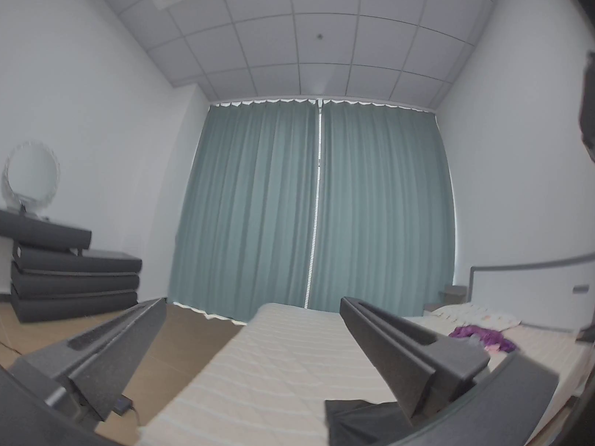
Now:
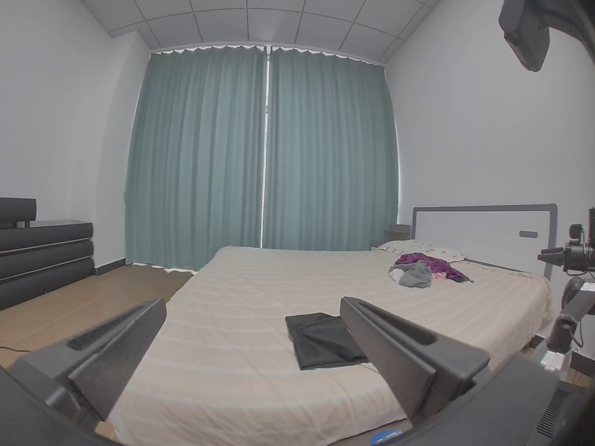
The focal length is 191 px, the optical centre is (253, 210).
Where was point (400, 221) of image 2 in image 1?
[456, 282]
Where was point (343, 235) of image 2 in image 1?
[396, 297]
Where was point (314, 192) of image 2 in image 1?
[366, 250]
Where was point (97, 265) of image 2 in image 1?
[139, 300]
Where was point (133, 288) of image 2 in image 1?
[172, 329]
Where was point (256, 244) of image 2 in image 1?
[302, 302]
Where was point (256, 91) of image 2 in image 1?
[309, 145]
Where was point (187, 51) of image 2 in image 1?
[243, 105]
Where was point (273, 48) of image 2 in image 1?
[324, 101]
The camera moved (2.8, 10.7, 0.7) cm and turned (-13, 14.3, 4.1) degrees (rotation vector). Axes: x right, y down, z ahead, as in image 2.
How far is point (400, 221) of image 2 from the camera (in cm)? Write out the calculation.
Match in image 1: (456, 282)
Lens distortion: too large to triangulate
Depth: about 194.0 cm
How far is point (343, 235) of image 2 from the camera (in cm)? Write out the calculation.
Match in image 1: (396, 297)
Lens distortion: too large to triangulate
Depth: about 200.0 cm
